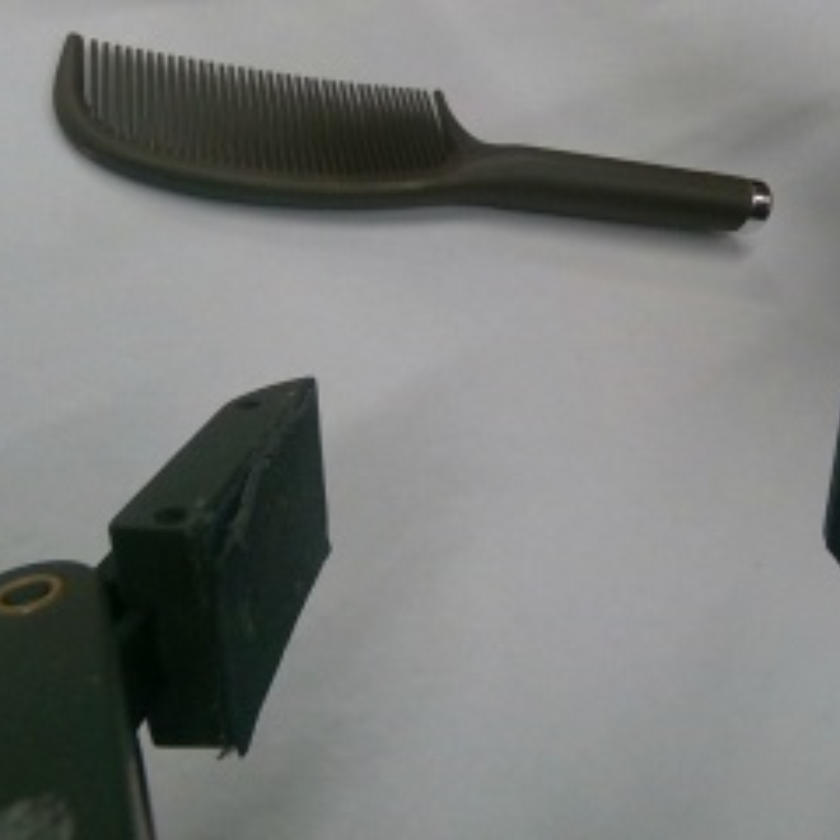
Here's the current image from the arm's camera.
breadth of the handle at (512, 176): 1.8 cm
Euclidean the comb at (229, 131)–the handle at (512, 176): 8.0 cm
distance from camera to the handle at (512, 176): 22.7 cm
